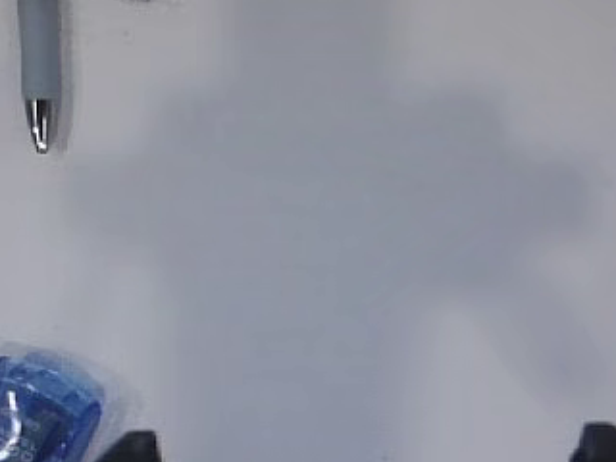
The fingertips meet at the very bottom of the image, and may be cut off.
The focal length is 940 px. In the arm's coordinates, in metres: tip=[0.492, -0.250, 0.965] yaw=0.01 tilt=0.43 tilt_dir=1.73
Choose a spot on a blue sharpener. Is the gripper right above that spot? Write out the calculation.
Blue sharpener: pixel (29, 426)
Spot straight below the gripper: (387, 337)
Error right in the picture ≈ -0.106 m
Error up in the picture ≈ -0.025 m
Picture right, in the arm's axes = (cos(yaw), sin(yaw)) = (cos(0.01), sin(0.01)) = (1.000, 0.010)
Picture up, in the arm's axes = (-sin(yaw), cos(yaw)) = (-0.010, 1.000)
Move = error right * picture right + error up * picture up = -0.106 * (1.000, 0.010) + (-0.025) * (-0.010, 1.000) = (-0.106, -0.026) m
New position = tip + move = (0.492, -0.250) + (-0.106, -0.026) = (0.386, -0.276) m
Distance to move = sqrt((-0.106)^2 + (-0.026)^2) = 0.109 m
Lined up (within 0.02 m)? 0.109 >= 0.02, so no
